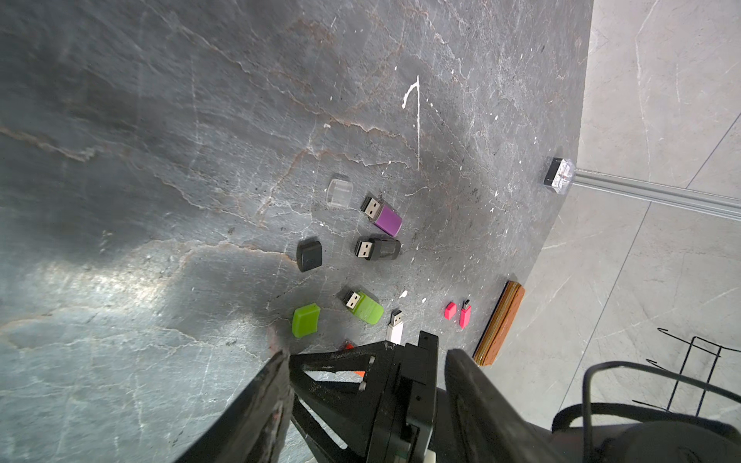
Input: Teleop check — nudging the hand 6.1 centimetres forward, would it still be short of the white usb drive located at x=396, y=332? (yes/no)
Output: Yes
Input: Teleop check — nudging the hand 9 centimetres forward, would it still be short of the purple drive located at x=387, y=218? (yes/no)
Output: Yes
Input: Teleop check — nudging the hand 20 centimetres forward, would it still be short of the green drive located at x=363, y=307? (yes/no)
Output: No
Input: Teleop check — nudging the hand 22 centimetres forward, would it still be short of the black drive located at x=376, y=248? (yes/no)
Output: No
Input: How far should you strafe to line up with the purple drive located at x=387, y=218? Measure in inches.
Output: right 0.6
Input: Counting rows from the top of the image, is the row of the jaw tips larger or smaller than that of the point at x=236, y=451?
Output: Smaller
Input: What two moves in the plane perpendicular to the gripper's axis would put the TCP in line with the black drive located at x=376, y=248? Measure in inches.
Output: right 0.2; down 0.9
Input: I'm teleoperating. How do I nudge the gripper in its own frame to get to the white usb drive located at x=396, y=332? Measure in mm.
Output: right 29; down 138; forward 137
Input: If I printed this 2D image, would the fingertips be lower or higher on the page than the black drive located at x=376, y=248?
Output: Lower
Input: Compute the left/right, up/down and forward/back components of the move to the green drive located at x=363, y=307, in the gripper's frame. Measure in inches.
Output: left 0.2; down 2.8; forward 4.1
